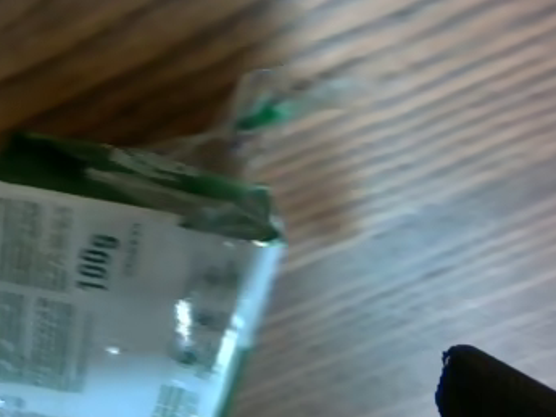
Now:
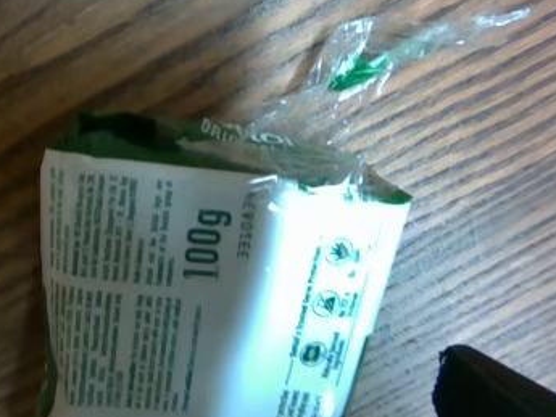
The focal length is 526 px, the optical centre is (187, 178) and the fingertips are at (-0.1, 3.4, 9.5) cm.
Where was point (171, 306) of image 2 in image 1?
[64, 308]
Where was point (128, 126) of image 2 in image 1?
[49, 151]
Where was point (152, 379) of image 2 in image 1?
[50, 365]
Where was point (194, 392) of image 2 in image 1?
[85, 378]
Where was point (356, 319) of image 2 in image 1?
[226, 334]
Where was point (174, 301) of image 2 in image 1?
[67, 306]
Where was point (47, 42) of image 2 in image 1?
out of view
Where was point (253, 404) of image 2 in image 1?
[136, 394]
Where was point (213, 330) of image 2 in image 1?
[101, 332]
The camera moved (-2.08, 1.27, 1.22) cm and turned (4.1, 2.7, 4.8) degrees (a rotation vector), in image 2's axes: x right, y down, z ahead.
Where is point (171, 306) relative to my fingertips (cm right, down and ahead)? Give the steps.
In image 1: (64, 308)
Lens distortion: small
Corrected for the turn = (64, 308) rotated by (-4.1, -2.7, -4.8) degrees = (48, 362)
Shift in x = 48 - 171 = -123 px
Pixels from centre = 48 - 187 = -139 px
Depth = (focal length × move right - pixels from centre × move ahead) / shift = (526 × (-2.08) - (-139) × 1.22) / (-123) = (-1094.08 - (-169.58)) / (-123) = -924.5 / (-123) = 7.5 cm
Right of the camera = (x - centre x) × depth / focal length = (171 - 187) × 7.5 / 526 = -0.2 cm
Down from the camera = (y - centre y) × depth / focal length = (306 - 178) × 7.5 / 526 = 1.8 cm
From the fingertips = (right, down, depth) - fingertips = (-0.2, 1.8, 7.5) - (-0.1, 3.4, 9.5) = (-0.1, -1.6, -2.0) cm
Would closing now pinch that exact spot? no
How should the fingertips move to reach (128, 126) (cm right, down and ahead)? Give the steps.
In image 1: (49, 151)
Lens distortion: small
Corrected for the turn = (49, 151) rotated by (-4.1, -2.7, -4.8) degrees = (22, 201)
Shift in x = 22 - 128 = -106 px
Pixels from centre = 22 - 187 = -165 px
Depth = (focal length × move right - pixels from centre × move ahead) / shift = (526 × (-2.08) - (-165) × 1.22) / (-106) = (-1094.08 - (-201.3)) / (-106) = -892.78 / (-106) = 8.4 cm
Right of the camera = (x - centre x) × depth / focal length = (128 - 187) × 8.4 / 526 = -0.9 cm
Down from the camera = (y - centre y) × depth / focal length = (126 - 178) × 8.4 / 526 = -0.8 cm
From the fingertips = (right, down, depth) - fingertips = (-0.9, -0.8, 8.4) - (-0.1, 3.4, 9.5) = (-0.8, -4.2, -1.1) cm
Would closing now pinch that exact spot? no
